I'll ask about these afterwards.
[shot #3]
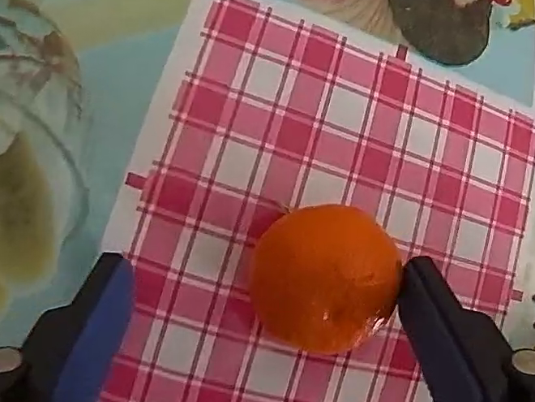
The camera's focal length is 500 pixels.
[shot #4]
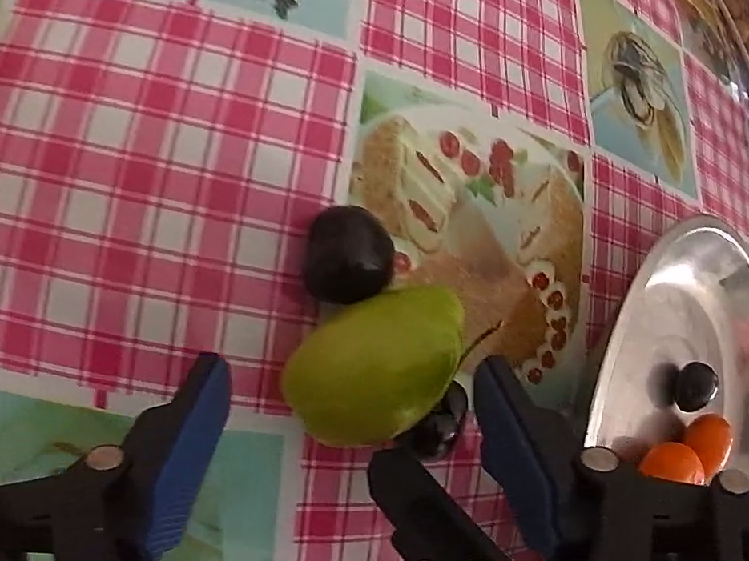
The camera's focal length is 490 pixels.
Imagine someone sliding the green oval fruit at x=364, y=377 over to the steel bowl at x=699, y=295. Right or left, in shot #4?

Right

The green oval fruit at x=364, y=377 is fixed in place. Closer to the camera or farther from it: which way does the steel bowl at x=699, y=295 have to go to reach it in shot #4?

Closer

